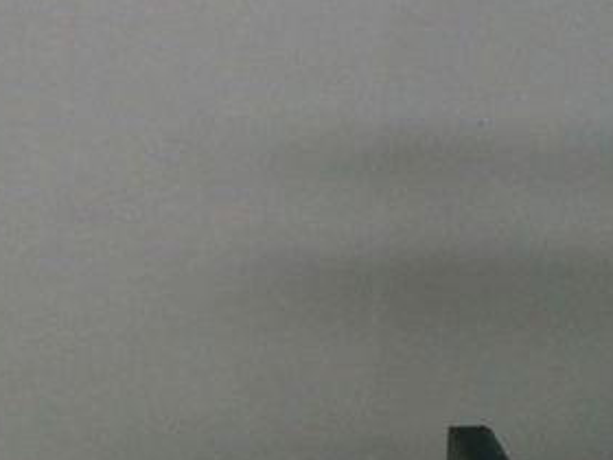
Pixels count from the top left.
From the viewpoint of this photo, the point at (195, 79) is 20.5 inches away.
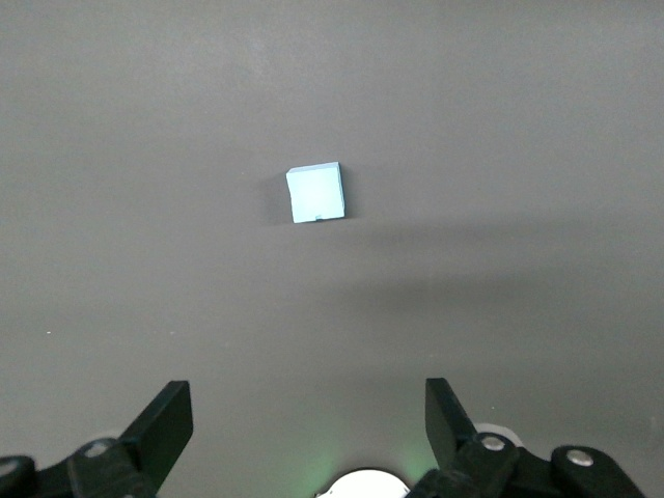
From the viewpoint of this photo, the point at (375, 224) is 21.0 inches away.
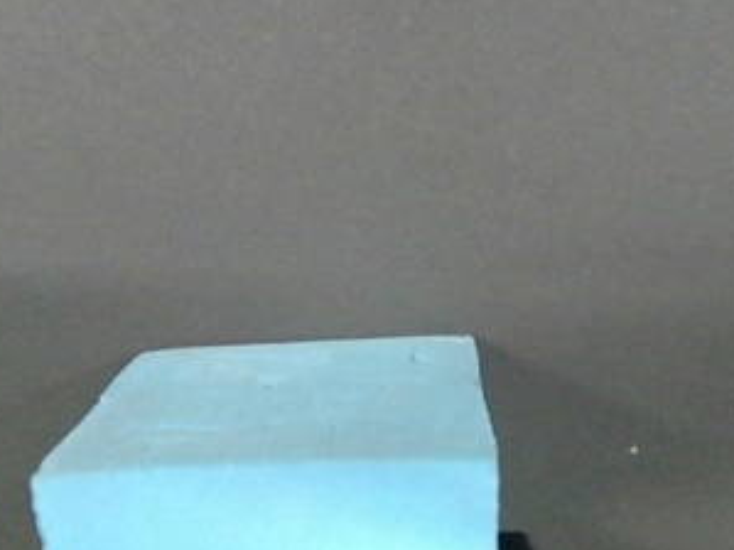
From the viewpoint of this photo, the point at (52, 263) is 6.9 inches away.
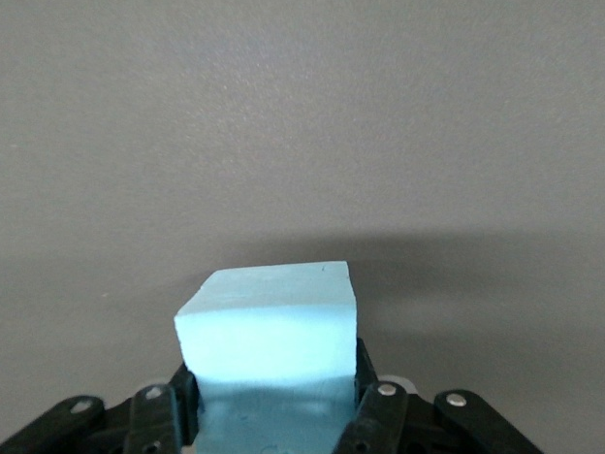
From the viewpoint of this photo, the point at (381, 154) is 7.0 inches away.
